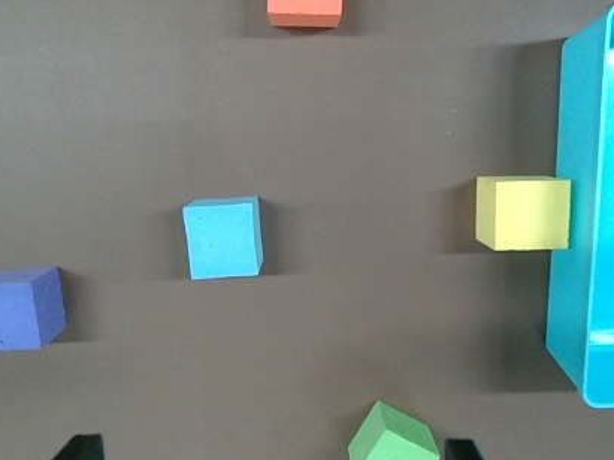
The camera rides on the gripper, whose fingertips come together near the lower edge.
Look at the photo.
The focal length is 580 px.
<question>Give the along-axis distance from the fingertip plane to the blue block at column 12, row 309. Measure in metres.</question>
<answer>0.334</answer>
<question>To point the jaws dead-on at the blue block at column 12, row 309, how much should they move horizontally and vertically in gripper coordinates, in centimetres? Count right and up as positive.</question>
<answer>(-25.0, -3.8)</answer>
